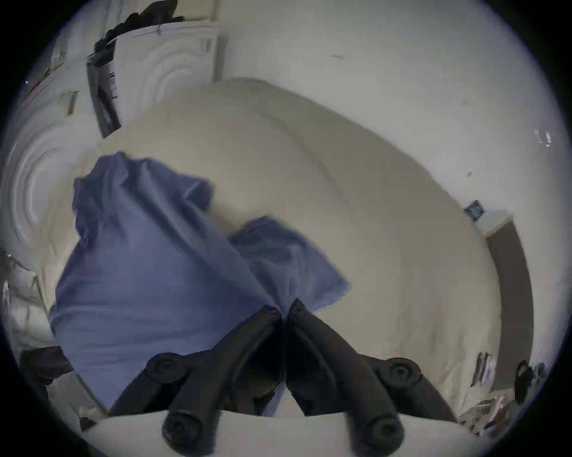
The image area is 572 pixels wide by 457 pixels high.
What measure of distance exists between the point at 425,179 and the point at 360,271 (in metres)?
0.709

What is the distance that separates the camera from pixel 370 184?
376 millimetres

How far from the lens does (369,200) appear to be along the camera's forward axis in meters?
0.340

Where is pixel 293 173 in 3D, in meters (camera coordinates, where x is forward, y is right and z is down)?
(0.314, 0.014, -0.108)

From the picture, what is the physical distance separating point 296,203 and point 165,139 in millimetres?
331

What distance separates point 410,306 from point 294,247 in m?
0.250

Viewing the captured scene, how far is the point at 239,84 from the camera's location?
0.564 metres

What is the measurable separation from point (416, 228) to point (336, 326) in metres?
0.343

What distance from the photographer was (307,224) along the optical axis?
26.3 centimetres

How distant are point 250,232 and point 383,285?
233mm

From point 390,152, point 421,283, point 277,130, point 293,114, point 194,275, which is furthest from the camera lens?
point 390,152

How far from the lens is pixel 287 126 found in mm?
409

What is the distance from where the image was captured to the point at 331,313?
0.675 ft

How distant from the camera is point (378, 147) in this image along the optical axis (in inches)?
21.98

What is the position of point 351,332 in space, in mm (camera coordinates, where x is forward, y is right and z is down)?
(197, 91, 144)

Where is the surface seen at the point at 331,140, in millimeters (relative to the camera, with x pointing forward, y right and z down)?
(437, 131, -259)

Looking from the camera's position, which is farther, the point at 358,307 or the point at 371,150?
the point at 371,150

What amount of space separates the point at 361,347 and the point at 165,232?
319 mm

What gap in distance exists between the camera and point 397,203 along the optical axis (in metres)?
0.377

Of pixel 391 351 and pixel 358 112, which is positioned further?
pixel 358 112

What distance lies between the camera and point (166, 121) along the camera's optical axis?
317 mm

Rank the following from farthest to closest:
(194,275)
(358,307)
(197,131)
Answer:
(197,131), (358,307), (194,275)

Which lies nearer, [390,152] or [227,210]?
[227,210]
